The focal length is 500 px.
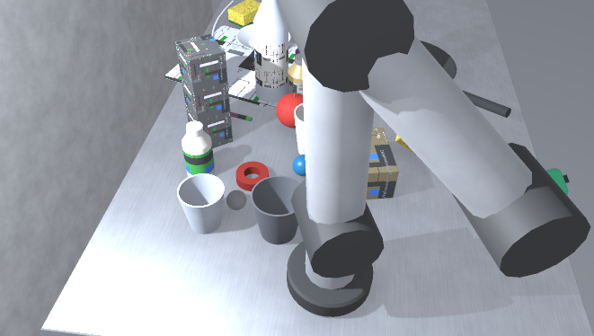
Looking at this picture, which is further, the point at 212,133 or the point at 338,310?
the point at 212,133

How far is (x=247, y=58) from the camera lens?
1.29 metres

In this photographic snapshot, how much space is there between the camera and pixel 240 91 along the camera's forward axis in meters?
1.19

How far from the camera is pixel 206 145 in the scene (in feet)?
3.03

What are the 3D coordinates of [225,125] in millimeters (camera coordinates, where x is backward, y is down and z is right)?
(-1018, -87, -147)

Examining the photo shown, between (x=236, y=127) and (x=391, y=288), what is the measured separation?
0.49 metres

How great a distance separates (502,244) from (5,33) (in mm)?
1050

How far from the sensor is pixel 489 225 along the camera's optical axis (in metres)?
0.54

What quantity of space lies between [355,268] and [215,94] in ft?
1.47

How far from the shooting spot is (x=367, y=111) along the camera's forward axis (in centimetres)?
53.9

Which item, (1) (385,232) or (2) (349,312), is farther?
(1) (385,232)

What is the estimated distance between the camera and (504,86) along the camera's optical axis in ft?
4.05

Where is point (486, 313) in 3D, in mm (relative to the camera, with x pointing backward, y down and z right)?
(-781, 230, 301)

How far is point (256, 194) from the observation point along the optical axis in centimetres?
84.8

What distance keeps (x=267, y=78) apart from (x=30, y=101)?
550 millimetres

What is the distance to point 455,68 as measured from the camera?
120.7 cm

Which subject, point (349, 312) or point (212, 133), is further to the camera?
point (212, 133)
